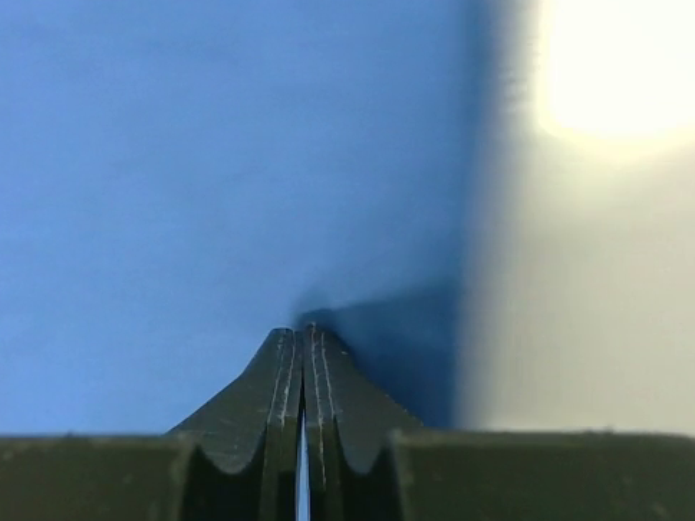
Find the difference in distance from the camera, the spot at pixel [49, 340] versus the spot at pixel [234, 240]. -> 0.055 metres.
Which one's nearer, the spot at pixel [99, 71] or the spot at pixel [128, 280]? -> The spot at pixel [99, 71], it seems.
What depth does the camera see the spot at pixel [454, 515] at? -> The spot at pixel [454, 515] sits about 0.030 metres away.
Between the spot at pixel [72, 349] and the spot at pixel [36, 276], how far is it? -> approx 0.029 metres
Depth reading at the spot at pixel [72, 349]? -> It's 0.194 metres away.
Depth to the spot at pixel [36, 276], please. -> The camera is 0.189 metres from the spot at pixel [36, 276].
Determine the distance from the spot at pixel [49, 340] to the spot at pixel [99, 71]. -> ~0.107 metres
